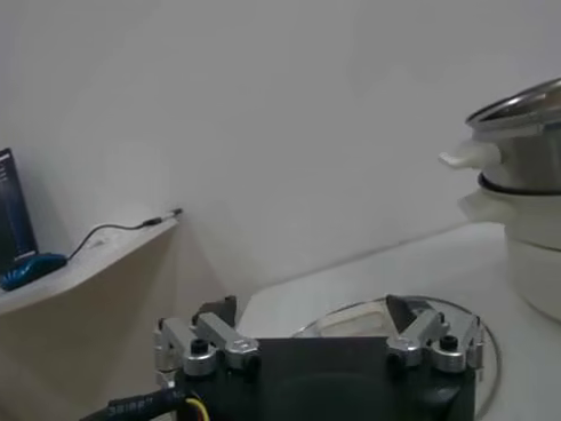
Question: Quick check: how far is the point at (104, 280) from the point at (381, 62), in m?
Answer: 0.744 m

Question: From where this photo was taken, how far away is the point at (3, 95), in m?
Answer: 0.798 m

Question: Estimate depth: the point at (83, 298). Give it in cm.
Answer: 88.1 cm

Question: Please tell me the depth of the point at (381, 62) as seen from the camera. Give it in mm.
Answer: 667 mm

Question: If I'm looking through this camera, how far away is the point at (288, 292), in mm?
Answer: 723 mm

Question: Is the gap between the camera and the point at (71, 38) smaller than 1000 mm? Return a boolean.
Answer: true

